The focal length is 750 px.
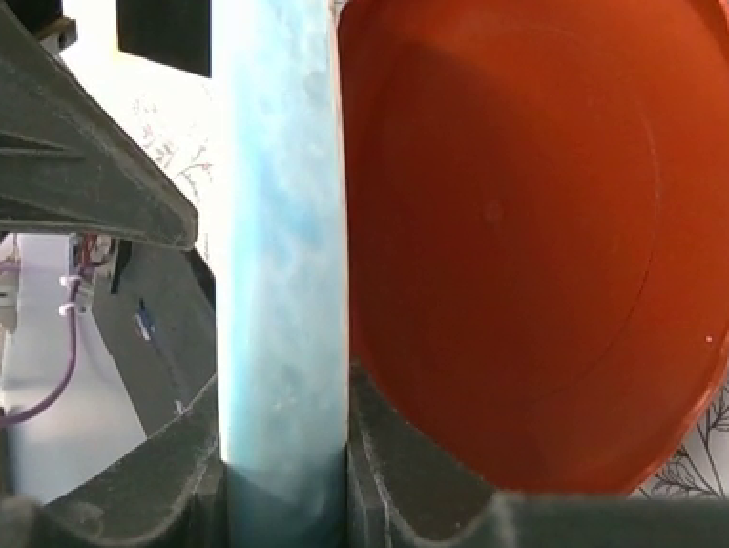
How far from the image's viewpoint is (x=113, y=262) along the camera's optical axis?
0.520 m

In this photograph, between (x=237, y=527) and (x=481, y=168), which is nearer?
(x=237, y=527)

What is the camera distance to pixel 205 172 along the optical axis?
1.296ft

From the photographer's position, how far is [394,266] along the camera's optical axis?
256mm

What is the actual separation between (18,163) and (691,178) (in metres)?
0.163

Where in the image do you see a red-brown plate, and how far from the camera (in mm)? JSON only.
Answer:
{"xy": [548, 168], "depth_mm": 203}

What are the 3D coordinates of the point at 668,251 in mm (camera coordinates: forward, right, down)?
(174, 68, -5)

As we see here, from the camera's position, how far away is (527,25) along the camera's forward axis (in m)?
0.209

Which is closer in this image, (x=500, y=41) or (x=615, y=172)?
(x=615, y=172)

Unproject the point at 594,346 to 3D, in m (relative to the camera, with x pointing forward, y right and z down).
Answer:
(0.190, 0.056, 0.018)

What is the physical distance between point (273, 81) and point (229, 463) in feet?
0.151

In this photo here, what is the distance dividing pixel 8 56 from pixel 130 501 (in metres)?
0.132

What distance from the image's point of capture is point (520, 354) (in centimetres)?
21.0

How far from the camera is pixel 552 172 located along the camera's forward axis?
0.662 feet

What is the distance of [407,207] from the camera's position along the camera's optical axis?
0.823ft

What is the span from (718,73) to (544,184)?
0.052 meters

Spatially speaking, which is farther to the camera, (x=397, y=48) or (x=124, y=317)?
(x=124, y=317)

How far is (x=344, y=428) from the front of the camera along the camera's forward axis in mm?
93
